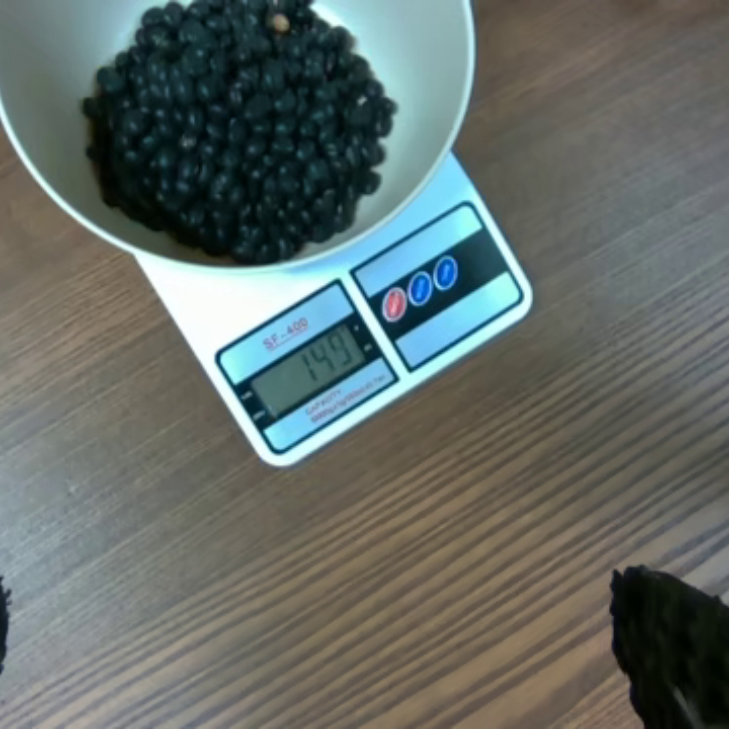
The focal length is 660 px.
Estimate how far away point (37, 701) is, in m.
0.303
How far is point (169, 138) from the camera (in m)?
0.263
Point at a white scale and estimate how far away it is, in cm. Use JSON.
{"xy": [320, 341], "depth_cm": 30.4}
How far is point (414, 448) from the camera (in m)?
0.324
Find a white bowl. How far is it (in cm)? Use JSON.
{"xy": [55, 39], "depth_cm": 25.2}
